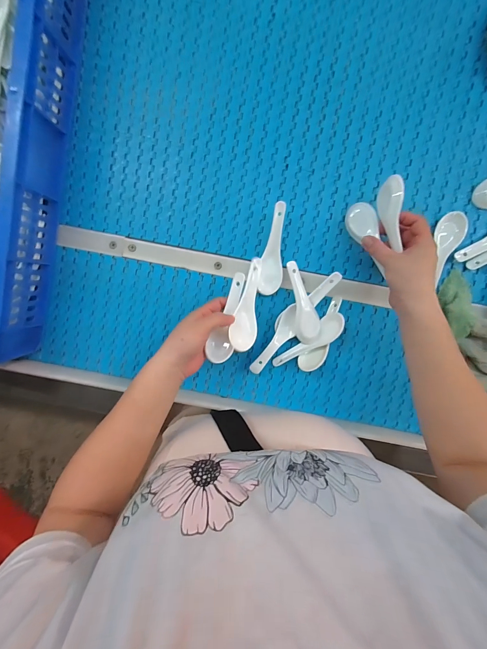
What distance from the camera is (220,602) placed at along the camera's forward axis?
169 mm

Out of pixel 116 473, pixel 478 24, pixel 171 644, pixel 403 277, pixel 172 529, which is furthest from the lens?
pixel 478 24

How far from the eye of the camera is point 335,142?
1.389ft

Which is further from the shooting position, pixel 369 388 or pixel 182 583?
pixel 369 388

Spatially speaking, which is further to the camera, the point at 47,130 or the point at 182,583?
the point at 47,130

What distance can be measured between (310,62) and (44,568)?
0.628 metres

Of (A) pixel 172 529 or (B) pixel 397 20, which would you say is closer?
(A) pixel 172 529

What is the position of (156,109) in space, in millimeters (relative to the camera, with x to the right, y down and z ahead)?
(-126, -313, 427)

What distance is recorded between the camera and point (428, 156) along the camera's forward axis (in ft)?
1.384

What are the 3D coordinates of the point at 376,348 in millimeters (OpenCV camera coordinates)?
(207, 37, 459)

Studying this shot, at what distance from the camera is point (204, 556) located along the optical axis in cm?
18.9

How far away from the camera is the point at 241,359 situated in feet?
1.533

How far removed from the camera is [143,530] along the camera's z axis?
212 mm

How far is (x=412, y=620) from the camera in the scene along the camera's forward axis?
15.4 cm

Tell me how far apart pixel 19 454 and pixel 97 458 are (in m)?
1.488

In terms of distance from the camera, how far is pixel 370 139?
16.61 inches

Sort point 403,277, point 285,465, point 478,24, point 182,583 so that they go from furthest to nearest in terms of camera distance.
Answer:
point 478,24 → point 403,277 → point 285,465 → point 182,583

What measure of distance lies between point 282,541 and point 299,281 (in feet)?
1.049

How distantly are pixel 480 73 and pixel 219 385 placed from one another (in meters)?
0.579

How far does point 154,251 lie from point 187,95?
22.7cm

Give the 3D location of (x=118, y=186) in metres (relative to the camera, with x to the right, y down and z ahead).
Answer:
(-0.187, -0.207, 0.440)

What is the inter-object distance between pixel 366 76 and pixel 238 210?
0.254m

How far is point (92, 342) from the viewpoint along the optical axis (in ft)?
1.546
